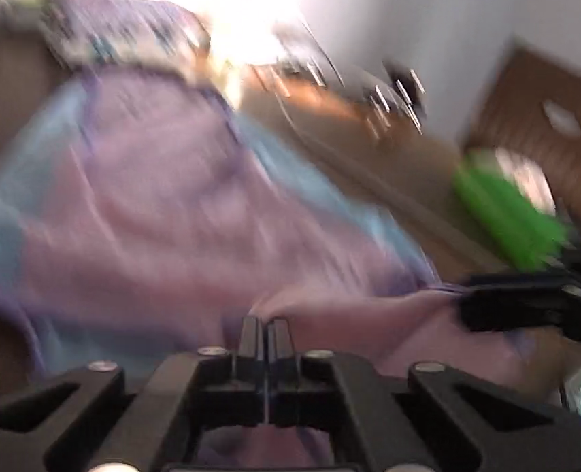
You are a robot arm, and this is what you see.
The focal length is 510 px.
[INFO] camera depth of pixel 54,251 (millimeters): 240
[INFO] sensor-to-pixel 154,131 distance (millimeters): 416
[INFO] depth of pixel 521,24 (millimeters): 1256
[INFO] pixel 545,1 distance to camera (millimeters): 1181
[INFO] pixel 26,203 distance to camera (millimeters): 268
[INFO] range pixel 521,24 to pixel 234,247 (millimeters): 1335
